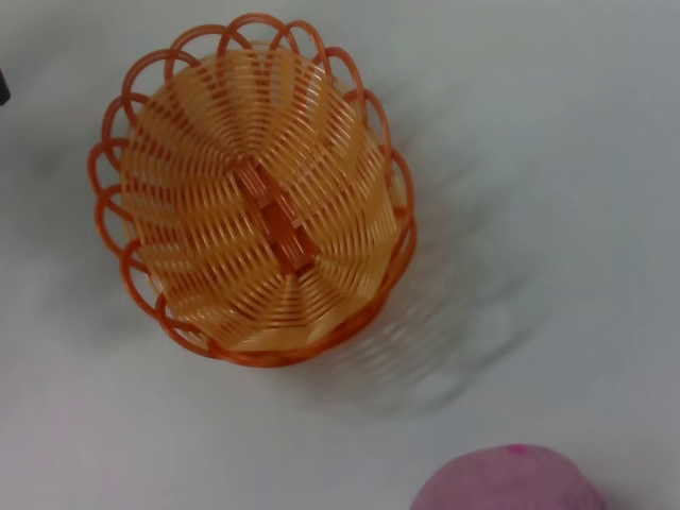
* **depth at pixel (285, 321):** 26 cm
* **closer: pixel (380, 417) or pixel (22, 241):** pixel (380, 417)
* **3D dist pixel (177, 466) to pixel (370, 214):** 13 cm
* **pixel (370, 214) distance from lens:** 26 cm
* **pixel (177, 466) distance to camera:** 25 cm
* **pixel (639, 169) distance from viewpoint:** 26 cm
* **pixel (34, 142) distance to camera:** 37 cm
